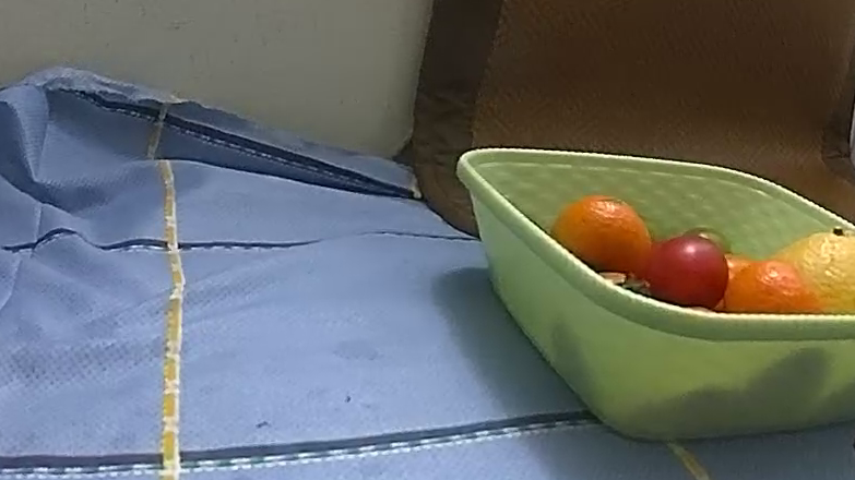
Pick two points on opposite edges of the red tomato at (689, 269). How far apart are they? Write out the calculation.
Real size ~ 2.8 cm
Endpoints: (646, 265), (729, 274)
Size in the image = sqrt((729 - 646)**2 + (274 - 265)**2) = 83 px
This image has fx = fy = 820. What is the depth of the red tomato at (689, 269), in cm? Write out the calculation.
Depth = focal length * real size / size in the image = 820 * 2.8 / 83 = 27.7 cm
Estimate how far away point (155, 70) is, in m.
0.428
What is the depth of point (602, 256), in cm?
30.9
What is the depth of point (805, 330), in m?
0.221
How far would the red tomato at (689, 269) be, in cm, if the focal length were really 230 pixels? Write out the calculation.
Depth = focal length * real size / size in the image = 230 * 2.8 / 83 = 7.8 cm
